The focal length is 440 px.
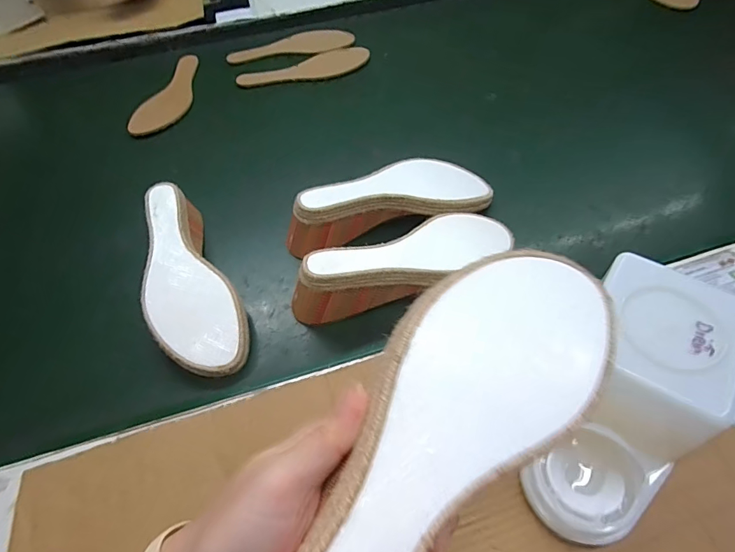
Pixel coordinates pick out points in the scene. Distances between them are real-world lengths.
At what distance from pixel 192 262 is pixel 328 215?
0.153 m

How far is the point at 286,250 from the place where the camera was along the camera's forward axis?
1.761 feet

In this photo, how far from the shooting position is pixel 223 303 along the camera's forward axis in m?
0.436

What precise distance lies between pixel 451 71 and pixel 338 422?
27.76 inches

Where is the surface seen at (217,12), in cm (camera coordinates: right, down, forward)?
(-30.9, -54.2, 89.6)

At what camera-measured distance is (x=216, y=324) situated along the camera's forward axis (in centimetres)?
42.9

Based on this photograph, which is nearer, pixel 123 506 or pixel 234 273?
pixel 123 506

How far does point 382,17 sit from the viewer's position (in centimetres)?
86.0

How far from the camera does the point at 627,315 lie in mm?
303

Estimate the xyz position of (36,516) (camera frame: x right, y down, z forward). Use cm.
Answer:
(-26.1, 19.0, 34.6)

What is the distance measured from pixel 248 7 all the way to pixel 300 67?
27.1cm

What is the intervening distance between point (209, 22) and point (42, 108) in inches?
13.86

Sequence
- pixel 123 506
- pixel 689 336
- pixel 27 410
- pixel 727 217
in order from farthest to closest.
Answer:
pixel 727 217, pixel 27 410, pixel 123 506, pixel 689 336

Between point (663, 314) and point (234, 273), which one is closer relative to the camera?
point (663, 314)

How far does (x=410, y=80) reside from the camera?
732 millimetres

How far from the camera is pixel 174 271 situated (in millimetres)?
453

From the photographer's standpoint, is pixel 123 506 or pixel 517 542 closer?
pixel 517 542

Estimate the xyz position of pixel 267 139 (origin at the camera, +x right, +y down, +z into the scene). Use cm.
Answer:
(-15.5, -21.2, 67.8)

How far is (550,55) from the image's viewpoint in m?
0.780

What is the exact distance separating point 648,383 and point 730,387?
0.044m

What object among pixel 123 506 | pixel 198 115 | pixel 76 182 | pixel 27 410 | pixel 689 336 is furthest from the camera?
pixel 198 115

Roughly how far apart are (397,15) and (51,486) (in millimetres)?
913

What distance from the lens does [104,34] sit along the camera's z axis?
2.834 feet
